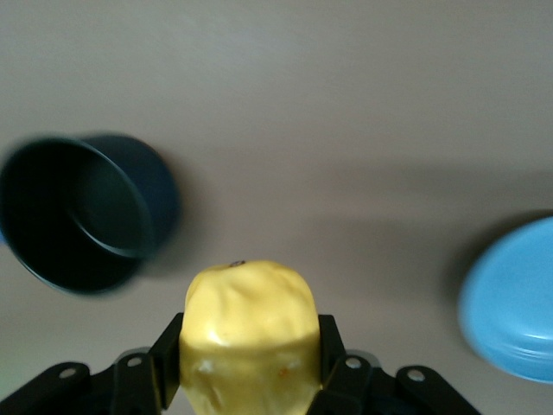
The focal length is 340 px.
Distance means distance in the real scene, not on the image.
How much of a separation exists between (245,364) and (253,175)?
269 millimetres

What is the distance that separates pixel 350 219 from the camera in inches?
14.47

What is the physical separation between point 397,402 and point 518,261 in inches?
12.66

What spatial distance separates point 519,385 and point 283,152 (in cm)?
39.1

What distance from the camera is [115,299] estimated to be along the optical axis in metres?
0.454

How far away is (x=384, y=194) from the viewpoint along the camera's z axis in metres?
0.354

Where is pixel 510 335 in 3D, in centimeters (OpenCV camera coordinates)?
(25.8, 14.0, 36.9)

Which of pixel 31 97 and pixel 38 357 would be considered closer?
pixel 31 97

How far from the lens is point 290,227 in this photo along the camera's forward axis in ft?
1.253

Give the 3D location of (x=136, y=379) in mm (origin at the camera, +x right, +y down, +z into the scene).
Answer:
(-45, 54, 105)

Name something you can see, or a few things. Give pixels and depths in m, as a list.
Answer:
- pot [83, 213]: 0.403 m
- plate [511, 302]: 0.358 m
- potato [252, 337]: 0.121 m

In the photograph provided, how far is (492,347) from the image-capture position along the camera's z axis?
14.57 inches

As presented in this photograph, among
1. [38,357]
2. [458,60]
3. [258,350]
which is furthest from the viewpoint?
[38,357]

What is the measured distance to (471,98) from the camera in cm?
31.4

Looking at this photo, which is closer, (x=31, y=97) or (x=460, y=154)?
(x=460, y=154)

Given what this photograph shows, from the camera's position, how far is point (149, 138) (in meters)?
0.377

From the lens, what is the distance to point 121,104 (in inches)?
14.56

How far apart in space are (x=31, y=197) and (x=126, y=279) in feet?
0.488
